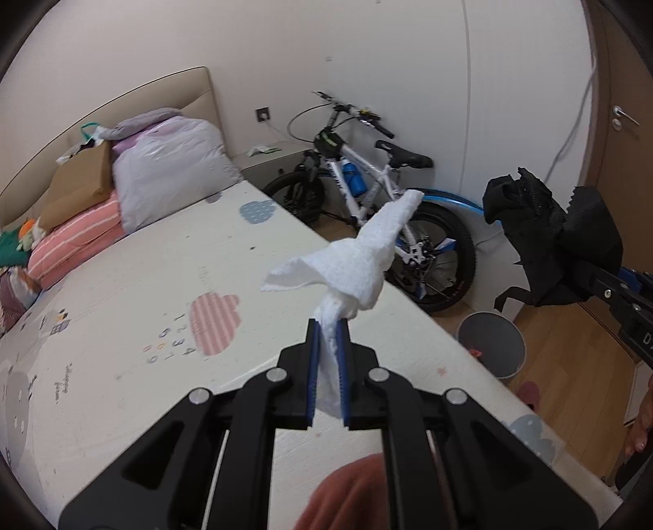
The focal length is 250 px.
**Question:** Between the spot at column 243, row 363 and the spot at column 460, row 248, which is at greater depth?
**Answer:** spot at column 460, row 248

**Question:** Between the spot at column 335, row 82 and the spot at column 496, row 357, which is at greater depth?
**Answer:** spot at column 335, row 82

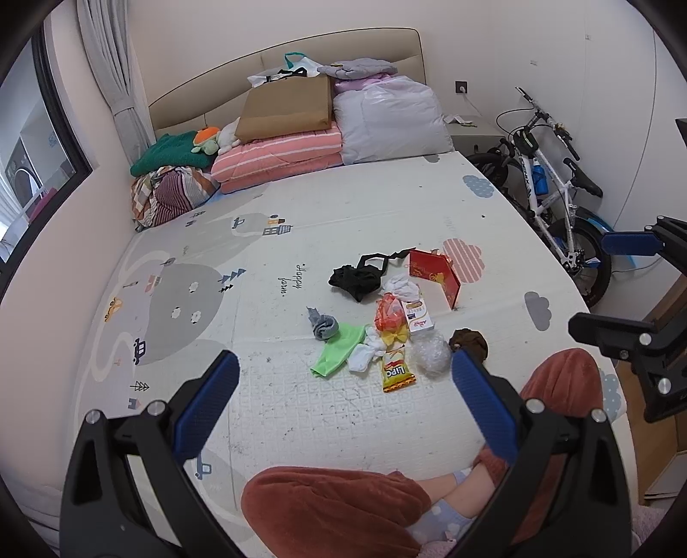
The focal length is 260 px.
**Question:** Between the spot at column 339, row 473 and the spot at column 172, row 265, which is at greater depth?
**Answer:** spot at column 172, row 265

**Question:** Between the spot at column 284, row 405 and the spot at column 260, row 135, which is at greater depth?
**Answer:** spot at column 260, row 135

